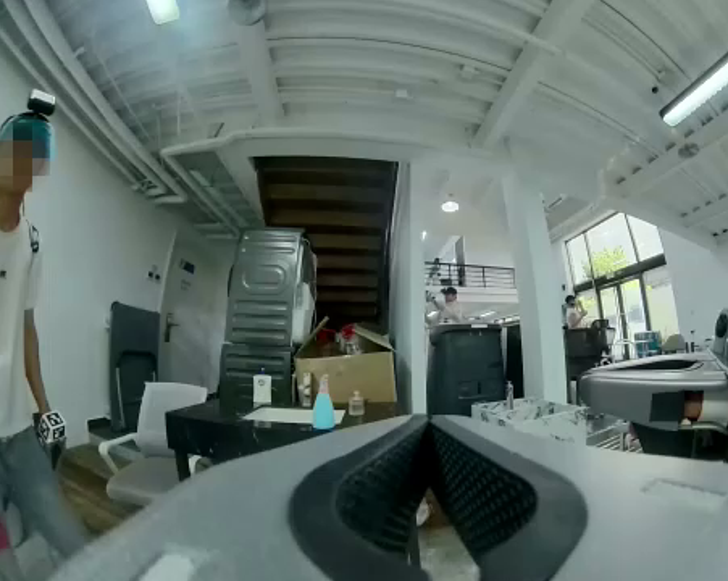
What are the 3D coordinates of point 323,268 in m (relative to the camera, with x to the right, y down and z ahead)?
(-0.494, -0.265, 3.025)

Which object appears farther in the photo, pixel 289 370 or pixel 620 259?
pixel 620 259

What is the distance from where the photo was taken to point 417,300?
1611mm

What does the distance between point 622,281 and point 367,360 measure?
291.26 inches

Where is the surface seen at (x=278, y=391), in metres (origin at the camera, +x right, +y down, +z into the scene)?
(-0.576, 0.646, 1.540)

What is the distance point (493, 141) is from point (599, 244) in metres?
6.732

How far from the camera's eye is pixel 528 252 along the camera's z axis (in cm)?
147.1

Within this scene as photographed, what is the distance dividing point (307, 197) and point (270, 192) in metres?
0.380

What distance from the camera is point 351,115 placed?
1720 millimetres

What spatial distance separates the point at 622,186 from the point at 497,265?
5.372 metres

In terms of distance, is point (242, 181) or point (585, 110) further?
point (242, 181)

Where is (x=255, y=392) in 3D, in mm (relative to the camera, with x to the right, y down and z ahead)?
(-580, 522, 1216)

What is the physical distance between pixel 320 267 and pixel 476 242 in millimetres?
5881

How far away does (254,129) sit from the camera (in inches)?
65.26

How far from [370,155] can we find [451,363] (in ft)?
5.673

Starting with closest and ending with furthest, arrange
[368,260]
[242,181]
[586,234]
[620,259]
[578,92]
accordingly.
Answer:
1. [578,92]
2. [242,181]
3. [368,260]
4. [620,259]
5. [586,234]

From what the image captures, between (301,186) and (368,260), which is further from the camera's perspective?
(368,260)

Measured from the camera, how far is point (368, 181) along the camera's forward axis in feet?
7.395

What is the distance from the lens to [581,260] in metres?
5.730

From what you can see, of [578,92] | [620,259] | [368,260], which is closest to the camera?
[578,92]

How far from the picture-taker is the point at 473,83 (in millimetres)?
1309

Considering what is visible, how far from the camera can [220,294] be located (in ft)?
11.705

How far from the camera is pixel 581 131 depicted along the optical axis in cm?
133.0
